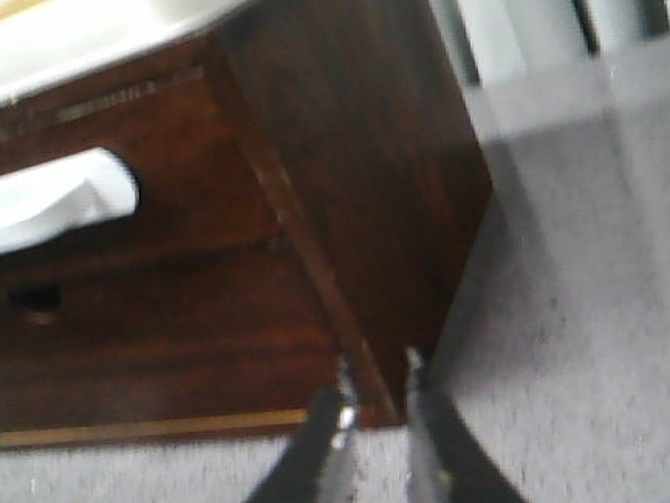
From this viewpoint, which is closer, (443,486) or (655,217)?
(443,486)

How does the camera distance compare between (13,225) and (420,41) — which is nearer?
(13,225)

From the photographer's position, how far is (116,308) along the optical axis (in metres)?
0.385

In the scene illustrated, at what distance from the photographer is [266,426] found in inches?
15.87

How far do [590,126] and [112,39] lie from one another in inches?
15.86

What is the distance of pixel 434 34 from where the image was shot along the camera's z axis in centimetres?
51.2

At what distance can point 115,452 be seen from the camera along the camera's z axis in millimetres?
458

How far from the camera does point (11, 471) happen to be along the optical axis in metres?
0.494

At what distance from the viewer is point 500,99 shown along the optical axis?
0.723 metres

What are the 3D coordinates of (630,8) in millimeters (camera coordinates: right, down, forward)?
(279, -230, 700)

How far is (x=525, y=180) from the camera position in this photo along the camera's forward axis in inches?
21.70

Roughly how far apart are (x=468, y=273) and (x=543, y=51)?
36.3cm

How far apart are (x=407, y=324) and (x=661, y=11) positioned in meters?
0.489

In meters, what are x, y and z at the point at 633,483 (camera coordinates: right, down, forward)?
(0.116, 0.090, 0.291)

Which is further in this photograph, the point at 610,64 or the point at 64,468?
the point at 610,64

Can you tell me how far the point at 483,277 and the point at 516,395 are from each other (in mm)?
113

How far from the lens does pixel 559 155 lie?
564 mm

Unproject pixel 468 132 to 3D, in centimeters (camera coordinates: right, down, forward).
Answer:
(9.6, -8.6, 53.9)

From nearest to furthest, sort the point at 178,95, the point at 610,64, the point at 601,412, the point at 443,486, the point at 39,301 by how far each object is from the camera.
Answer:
the point at 443,486 < the point at 178,95 < the point at 601,412 < the point at 39,301 < the point at 610,64

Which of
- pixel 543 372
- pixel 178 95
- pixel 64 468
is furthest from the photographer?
pixel 64 468

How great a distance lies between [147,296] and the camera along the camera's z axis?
14.65 inches

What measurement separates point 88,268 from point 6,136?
0.070 metres

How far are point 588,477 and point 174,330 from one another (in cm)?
20.4
